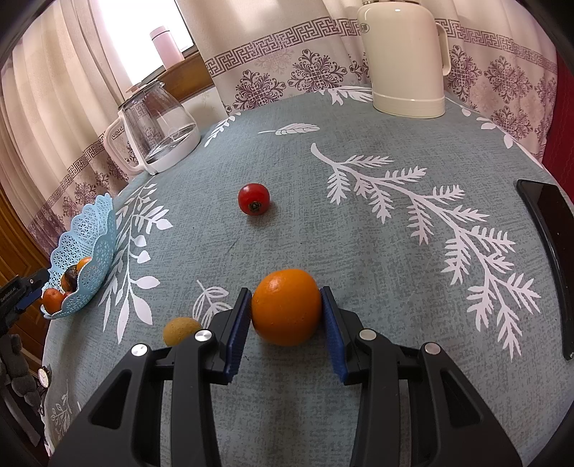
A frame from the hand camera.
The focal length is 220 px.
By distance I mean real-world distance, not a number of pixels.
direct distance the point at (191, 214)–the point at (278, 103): 34.0 cm
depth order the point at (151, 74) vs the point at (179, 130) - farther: The point at (151, 74)
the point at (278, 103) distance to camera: 42.5 cm
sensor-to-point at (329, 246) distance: 14.9 cm
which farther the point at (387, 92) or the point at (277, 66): The point at (277, 66)
